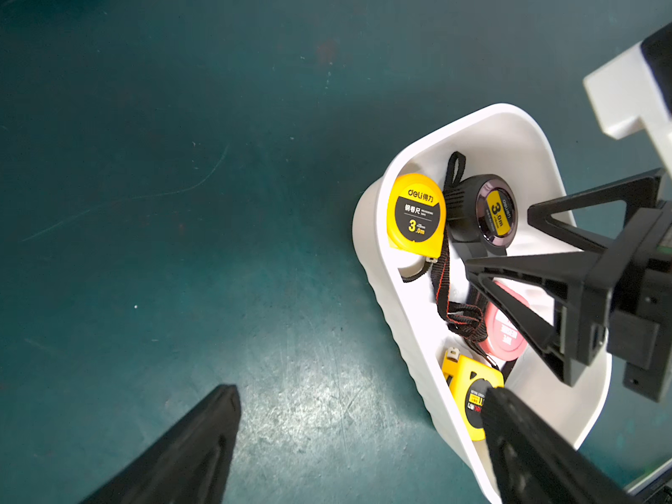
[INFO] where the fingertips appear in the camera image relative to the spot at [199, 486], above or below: Above.
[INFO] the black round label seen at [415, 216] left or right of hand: Right.
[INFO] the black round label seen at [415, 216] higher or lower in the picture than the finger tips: Higher.
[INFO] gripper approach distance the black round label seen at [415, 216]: 123 mm.
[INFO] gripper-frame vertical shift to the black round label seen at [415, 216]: 15 mm up.
